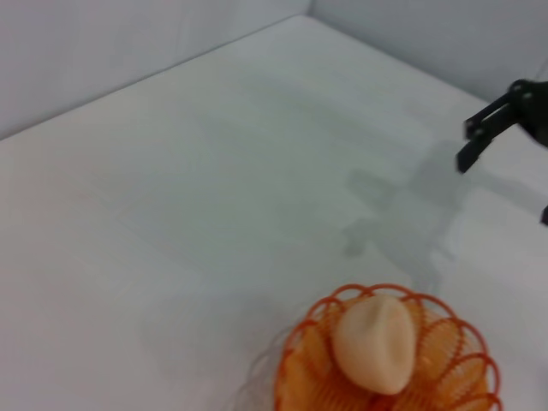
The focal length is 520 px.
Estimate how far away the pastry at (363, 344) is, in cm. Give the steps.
Real size ≈ 5.2 cm
Edges: (332, 344), (415, 344)
Size in pixels = 415 - 332 = 83 px
Distance = focal length · real size / size in pixels = 520 · 5.2 / 83 = 32.6 cm
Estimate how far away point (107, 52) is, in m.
0.517
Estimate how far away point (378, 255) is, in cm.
48.3
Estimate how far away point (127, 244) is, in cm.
40.7
